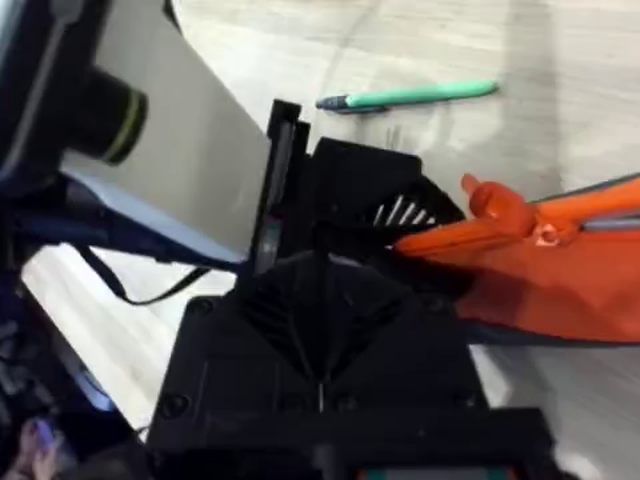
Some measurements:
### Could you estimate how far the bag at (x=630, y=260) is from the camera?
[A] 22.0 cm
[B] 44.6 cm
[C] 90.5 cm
A

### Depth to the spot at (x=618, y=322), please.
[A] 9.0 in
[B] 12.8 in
A

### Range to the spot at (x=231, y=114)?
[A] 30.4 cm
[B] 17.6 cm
B

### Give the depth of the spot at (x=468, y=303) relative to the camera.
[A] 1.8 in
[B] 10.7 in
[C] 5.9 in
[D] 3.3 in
B

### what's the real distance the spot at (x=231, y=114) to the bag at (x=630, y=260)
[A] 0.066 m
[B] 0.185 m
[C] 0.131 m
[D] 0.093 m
B

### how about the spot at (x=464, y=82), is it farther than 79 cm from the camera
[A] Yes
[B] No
B

